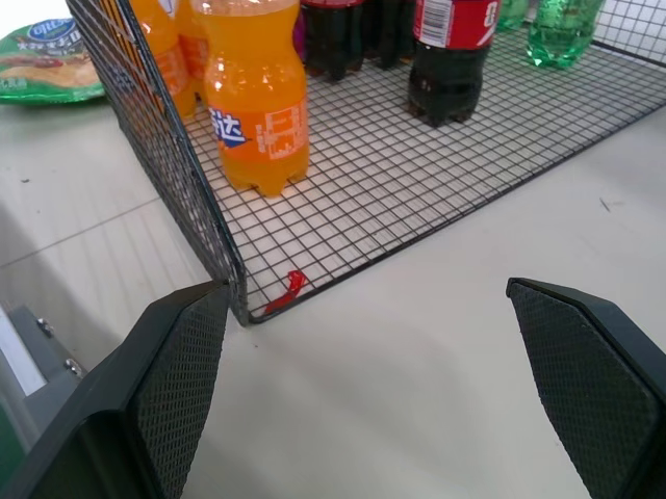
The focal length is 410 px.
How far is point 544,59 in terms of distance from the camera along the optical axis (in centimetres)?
41.2

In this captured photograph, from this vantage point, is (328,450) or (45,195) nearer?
(328,450)

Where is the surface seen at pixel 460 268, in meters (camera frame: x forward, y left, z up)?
(0.234, -0.074, -0.009)

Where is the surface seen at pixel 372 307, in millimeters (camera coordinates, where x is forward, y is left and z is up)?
(218, -21, -29)

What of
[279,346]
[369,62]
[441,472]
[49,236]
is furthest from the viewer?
[369,62]

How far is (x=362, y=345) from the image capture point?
20.2 cm

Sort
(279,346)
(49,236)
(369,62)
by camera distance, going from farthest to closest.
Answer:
(369,62), (49,236), (279,346)

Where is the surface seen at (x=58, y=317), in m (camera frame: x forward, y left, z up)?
(0.217, 0.148, -0.035)

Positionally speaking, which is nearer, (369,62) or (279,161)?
(279,161)

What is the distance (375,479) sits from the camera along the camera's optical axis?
6.30 inches

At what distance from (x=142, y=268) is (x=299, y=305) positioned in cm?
9.8

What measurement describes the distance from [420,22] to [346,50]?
0.317 feet

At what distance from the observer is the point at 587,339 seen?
0.072 m

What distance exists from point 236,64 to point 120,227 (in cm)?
12.9

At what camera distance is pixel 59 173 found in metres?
0.303

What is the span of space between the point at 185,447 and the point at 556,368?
7.4 centimetres

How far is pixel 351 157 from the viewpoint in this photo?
311mm

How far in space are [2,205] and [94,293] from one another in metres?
0.121

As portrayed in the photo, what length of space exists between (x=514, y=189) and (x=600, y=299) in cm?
22.3

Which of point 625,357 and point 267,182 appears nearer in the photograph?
point 625,357

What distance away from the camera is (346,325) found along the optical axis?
21.0cm

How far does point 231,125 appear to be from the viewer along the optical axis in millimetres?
244

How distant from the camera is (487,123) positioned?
34.1cm
